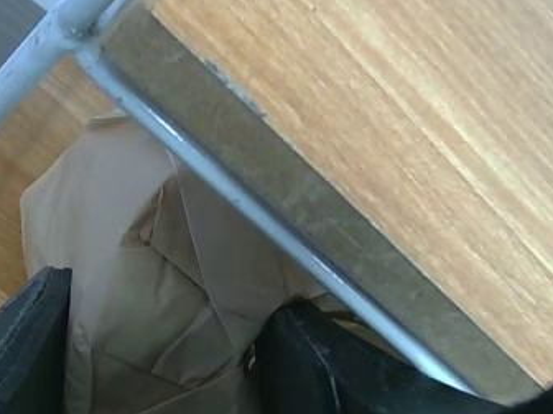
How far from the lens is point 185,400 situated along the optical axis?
11.8 centimetres

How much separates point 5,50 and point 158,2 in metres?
0.498

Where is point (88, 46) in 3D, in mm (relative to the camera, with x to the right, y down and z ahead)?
(-21, -18, 70)

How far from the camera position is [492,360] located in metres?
0.091

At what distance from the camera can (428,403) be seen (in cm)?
7.8

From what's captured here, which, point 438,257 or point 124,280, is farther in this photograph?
point 124,280

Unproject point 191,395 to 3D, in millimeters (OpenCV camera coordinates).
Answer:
(-16, 35, 118)

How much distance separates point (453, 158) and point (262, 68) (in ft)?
0.116

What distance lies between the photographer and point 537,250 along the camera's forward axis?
0.103m

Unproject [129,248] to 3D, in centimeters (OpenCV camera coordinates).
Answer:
(-2.7, 0.8, 11.4)

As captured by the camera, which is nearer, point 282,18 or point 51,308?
point 282,18

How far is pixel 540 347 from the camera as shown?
0.095 meters

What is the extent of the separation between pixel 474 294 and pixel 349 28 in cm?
3.8

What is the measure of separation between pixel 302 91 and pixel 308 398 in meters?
0.046

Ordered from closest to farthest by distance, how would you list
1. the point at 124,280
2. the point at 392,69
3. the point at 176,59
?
the point at 176,59, the point at 392,69, the point at 124,280

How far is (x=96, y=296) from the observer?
0.115m

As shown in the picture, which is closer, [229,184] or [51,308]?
[229,184]

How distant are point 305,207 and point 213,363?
52 mm

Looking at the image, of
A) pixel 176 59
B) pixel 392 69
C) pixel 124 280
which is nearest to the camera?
pixel 176 59

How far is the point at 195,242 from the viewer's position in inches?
4.56

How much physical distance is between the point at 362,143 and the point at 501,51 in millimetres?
49

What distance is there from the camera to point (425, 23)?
0.324 ft

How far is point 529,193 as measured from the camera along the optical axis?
10.7cm
